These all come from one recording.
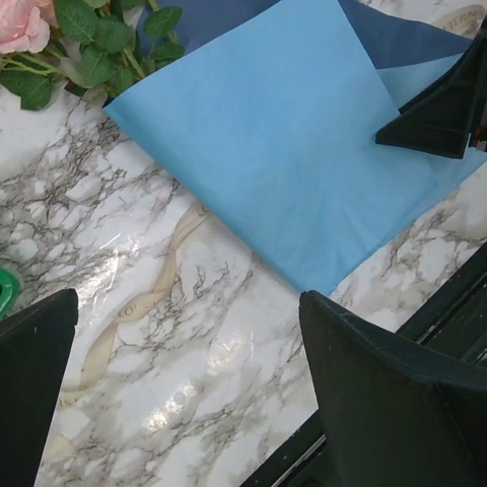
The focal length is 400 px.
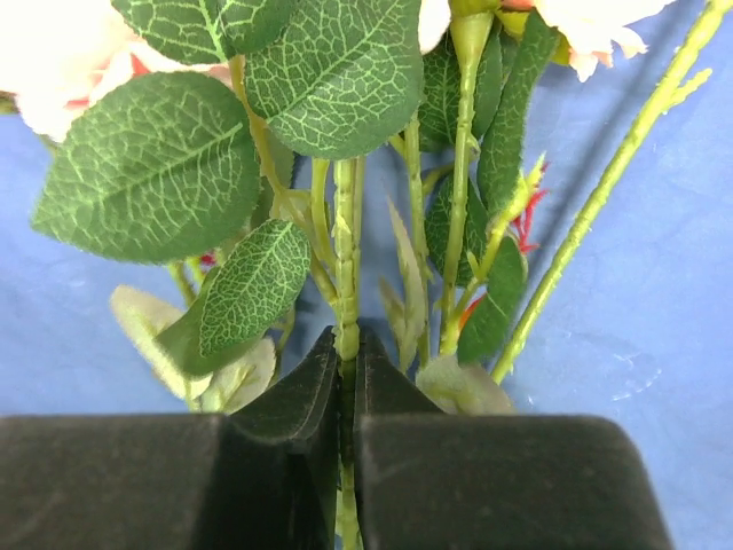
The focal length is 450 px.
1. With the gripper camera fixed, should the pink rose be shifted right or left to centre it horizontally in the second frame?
Right.
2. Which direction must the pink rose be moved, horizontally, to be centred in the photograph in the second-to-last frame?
Right.
